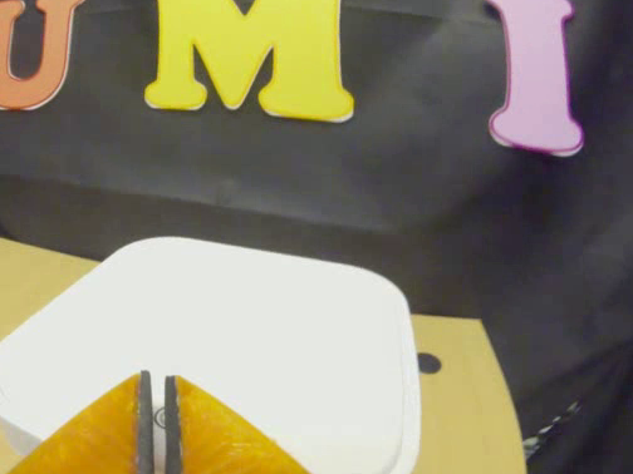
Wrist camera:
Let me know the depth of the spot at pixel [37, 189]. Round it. around 0.70m
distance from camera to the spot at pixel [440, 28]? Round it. around 0.53m
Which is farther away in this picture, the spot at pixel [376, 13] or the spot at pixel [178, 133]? the spot at pixel [178, 133]
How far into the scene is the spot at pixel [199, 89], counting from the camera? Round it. around 0.61m
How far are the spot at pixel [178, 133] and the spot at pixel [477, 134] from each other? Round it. around 0.50m
